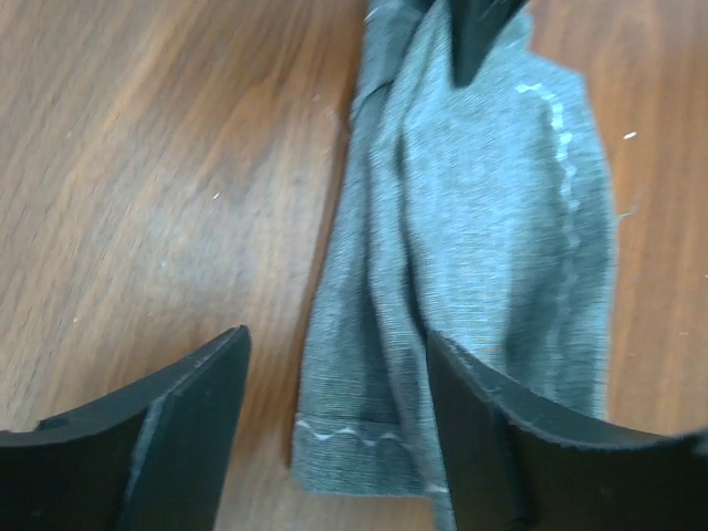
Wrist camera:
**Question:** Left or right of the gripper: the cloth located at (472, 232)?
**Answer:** Right

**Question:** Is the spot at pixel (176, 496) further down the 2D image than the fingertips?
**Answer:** Yes

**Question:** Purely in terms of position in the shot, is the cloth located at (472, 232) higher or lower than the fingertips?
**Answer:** Higher

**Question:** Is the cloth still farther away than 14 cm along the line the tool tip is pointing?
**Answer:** No

